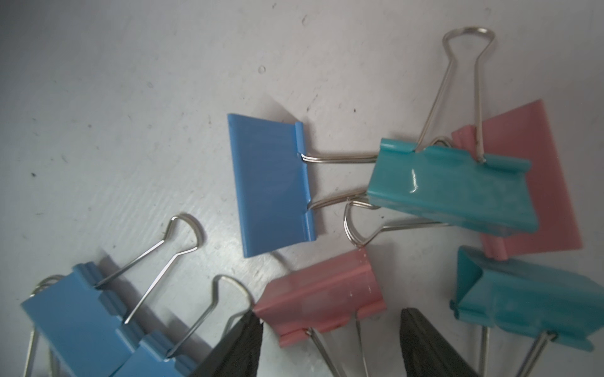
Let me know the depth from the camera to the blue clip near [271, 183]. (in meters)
0.086 m

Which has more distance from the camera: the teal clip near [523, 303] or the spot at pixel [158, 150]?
the spot at pixel [158, 150]

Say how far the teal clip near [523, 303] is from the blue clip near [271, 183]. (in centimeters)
10.5 cm

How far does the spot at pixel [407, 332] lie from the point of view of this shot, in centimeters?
8.2 cm

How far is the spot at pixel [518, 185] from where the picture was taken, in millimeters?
71 mm

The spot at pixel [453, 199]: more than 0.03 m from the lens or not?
yes

